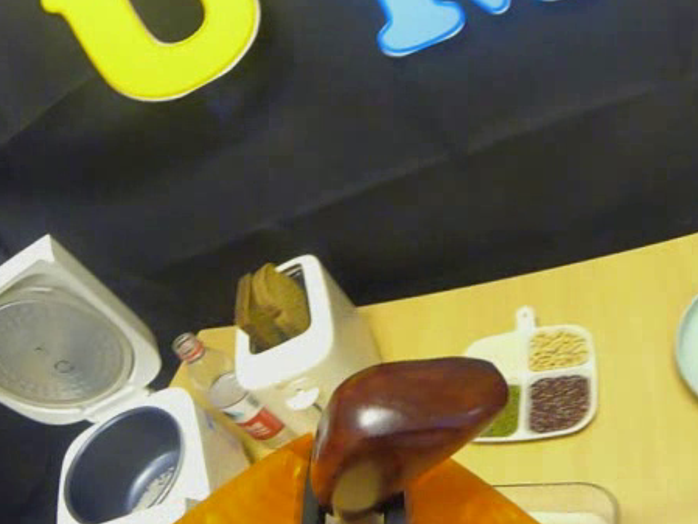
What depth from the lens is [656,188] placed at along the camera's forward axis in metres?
0.61

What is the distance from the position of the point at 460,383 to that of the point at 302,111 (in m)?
0.61

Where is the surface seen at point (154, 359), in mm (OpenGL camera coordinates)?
(-222, -131, -542)

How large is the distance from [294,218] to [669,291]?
0.52 m

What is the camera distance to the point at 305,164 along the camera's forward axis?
68.5cm

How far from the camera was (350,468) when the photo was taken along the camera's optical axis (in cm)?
8.9

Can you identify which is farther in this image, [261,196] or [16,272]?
[261,196]

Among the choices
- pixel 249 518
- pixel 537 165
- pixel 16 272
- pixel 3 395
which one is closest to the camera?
pixel 249 518

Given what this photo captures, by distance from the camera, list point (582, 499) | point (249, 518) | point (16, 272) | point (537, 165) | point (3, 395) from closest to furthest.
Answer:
point (249, 518), point (582, 499), point (16, 272), point (3, 395), point (537, 165)

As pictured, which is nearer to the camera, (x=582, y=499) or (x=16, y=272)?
(x=582, y=499)

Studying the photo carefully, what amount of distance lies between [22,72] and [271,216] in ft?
1.68

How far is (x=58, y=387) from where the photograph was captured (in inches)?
20.46

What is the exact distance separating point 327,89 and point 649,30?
432 mm

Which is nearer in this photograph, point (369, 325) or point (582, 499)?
point (582, 499)

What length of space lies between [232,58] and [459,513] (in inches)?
25.21

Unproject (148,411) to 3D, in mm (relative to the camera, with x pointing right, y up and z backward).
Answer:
(-227, -196, -522)

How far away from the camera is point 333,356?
0.49m

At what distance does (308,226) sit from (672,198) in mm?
542

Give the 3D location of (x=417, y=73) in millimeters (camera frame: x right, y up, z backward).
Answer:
(86, 265, -588)

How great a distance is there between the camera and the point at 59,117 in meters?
0.69

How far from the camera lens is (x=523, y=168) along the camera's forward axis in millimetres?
641

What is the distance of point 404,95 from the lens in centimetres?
60.8

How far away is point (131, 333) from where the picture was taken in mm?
514
